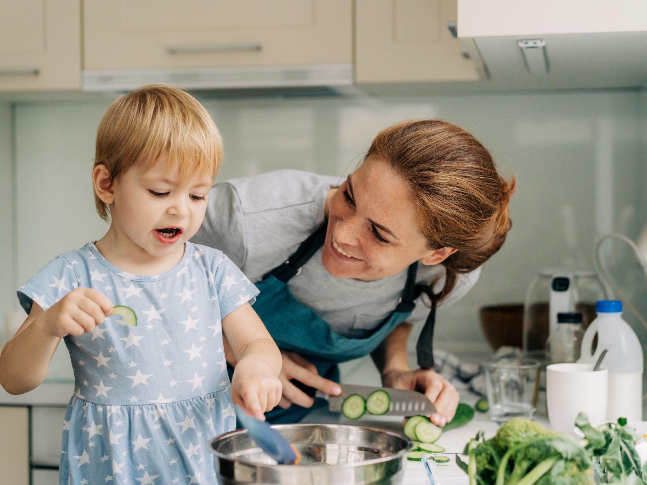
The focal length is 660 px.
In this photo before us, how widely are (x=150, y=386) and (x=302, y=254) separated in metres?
0.43

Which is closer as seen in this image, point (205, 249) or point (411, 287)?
point (205, 249)

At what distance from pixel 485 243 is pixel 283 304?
0.39 meters

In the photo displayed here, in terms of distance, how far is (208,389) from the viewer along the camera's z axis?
2.90ft

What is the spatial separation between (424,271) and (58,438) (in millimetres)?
897

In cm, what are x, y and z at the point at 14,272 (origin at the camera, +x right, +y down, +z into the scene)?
(-99, 10, 211)

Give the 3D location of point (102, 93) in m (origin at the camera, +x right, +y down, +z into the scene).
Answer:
(-0.60, -0.40, 1.78)

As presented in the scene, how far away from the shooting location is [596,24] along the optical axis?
3.56ft

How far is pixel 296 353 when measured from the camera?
4.46 ft

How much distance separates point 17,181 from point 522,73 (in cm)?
156

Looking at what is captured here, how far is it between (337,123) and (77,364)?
1.26 meters

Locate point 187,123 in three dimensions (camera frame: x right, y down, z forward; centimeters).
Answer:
(-17, -15, 84)

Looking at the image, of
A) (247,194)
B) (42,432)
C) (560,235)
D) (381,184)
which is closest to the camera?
(381,184)

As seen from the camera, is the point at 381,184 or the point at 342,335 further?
the point at 342,335

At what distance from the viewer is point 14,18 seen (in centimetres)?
172

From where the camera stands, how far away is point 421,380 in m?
1.32

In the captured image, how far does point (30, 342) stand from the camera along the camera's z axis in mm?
750

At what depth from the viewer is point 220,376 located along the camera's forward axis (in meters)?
0.90

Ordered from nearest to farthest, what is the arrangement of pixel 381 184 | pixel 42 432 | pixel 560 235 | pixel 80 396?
pixel 80 396 < pixel 381 184 < pixel 42 432 < pixel 560 235

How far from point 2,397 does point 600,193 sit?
158 centimetres

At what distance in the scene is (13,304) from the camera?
2.08 metres

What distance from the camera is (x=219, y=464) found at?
624mm

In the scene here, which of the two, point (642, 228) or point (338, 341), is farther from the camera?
point (642, 228)
